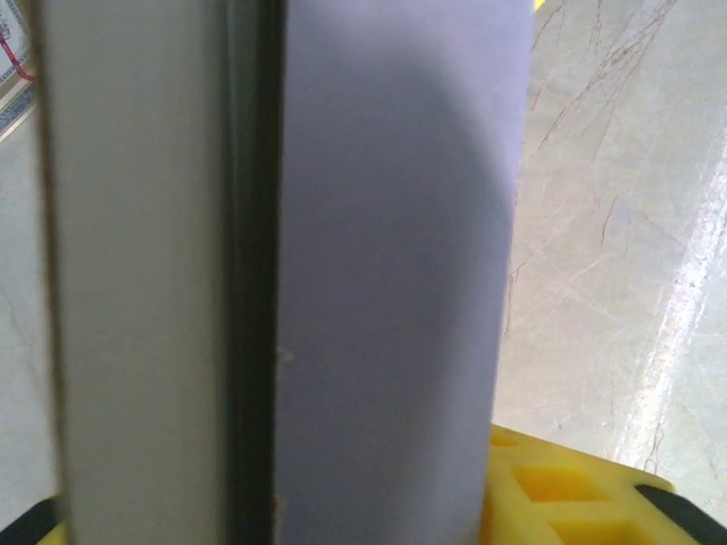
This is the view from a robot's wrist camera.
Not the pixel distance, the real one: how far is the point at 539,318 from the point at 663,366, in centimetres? around 4.8 centimetres
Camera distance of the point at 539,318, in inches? around 7.0 inches
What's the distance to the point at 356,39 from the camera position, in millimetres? around 50 millimetres
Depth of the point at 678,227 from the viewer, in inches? around 6.4 inches
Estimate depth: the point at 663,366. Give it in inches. around 6.6 inches
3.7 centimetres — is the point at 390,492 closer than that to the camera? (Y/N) N
